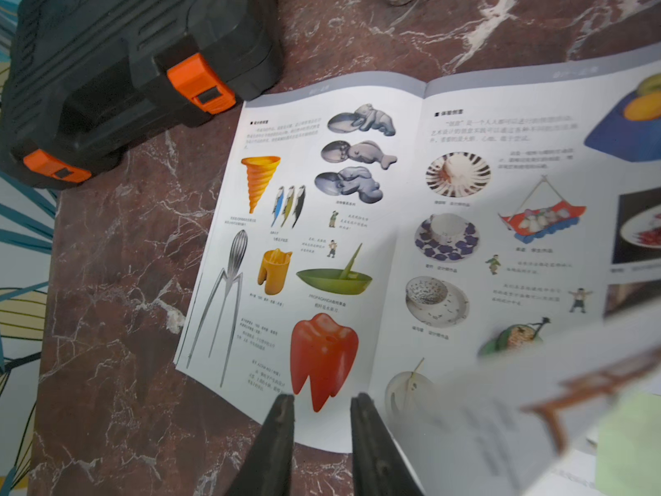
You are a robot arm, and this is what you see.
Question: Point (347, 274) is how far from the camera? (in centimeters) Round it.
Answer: 20

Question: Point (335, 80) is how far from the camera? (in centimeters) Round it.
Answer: 25

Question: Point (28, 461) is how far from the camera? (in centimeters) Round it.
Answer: 34

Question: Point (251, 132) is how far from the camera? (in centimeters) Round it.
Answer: 28

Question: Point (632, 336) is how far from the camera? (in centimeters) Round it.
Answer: 16

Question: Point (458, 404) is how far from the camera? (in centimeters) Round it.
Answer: 18

